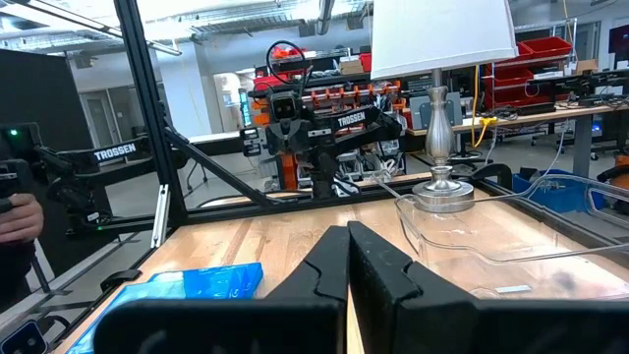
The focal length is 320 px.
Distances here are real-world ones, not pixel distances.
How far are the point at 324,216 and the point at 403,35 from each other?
39.3cm

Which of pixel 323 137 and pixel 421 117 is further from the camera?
pixel 421 117

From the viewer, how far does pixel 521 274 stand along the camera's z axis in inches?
16.25

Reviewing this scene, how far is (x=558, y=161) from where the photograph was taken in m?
3.24

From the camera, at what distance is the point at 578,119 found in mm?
2699

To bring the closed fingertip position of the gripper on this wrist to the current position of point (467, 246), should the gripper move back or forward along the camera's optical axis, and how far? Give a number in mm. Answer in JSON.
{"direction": "forward", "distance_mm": 395}

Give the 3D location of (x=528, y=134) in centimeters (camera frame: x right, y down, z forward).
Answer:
(272.9, -57.2, 411.1)

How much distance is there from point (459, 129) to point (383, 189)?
1.61 meters

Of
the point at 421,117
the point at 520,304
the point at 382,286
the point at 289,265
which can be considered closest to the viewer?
the point at 520,304

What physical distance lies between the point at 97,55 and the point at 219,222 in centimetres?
538.0

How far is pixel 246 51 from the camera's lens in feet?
16.94

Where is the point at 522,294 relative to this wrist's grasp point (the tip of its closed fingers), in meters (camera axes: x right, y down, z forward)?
(0.232, 0.119, 0.267)

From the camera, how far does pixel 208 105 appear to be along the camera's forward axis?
5.22 m

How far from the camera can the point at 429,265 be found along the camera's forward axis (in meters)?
0.47

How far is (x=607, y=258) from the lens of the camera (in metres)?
0.42

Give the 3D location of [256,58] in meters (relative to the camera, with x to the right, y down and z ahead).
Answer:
(-1.001, -1.948, 5.186)

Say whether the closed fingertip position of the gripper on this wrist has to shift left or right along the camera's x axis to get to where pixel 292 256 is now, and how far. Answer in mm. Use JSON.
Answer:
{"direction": "left", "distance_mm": 54}

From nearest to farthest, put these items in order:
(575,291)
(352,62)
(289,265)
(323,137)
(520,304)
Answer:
1. (520,304)
2. (575,291)
3. (289,265)
4. (323,137)
5. (352,62)

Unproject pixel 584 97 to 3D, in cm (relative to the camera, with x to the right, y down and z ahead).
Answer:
(236.6, -71.5, 280.9)

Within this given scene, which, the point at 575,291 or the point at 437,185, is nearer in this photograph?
the point at 575,291

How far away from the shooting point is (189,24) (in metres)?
4.89

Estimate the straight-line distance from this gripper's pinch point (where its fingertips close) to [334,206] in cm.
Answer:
66.3

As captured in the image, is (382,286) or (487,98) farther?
(487,98)

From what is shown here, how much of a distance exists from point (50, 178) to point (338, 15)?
197.68 inches

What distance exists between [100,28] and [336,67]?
12.611 feet

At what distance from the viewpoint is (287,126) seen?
2.049ft

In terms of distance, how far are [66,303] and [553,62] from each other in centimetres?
422.2
